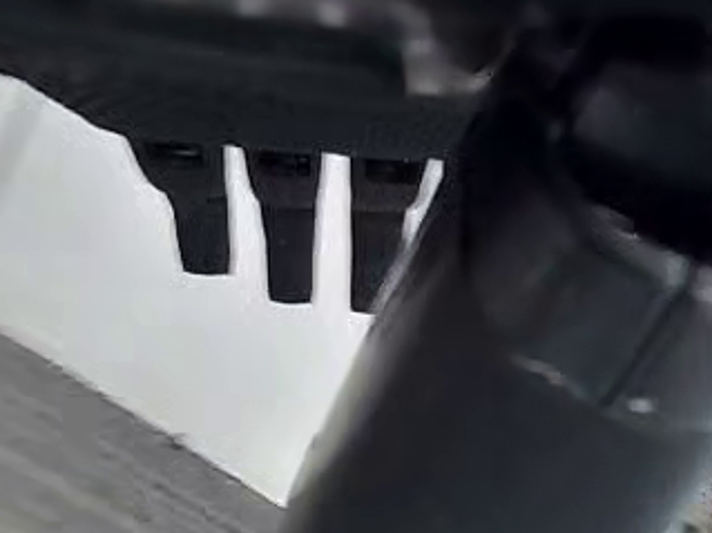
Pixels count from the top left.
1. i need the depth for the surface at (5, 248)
Roughly 58.8 cm from the viewpoint.
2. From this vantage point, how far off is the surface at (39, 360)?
Somewhere near 71.6 cm.
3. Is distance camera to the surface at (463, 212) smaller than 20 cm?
yes
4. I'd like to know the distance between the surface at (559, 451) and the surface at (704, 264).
Just about 2.1 cm.
